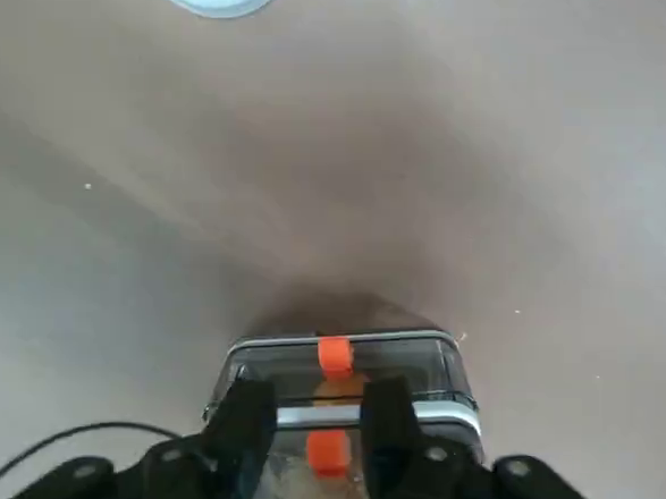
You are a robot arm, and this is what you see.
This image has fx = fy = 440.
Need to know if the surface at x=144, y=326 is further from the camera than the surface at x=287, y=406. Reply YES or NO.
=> YES
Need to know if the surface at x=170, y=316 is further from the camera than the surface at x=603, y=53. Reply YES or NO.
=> YES
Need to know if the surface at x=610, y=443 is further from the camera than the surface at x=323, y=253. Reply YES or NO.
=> YES
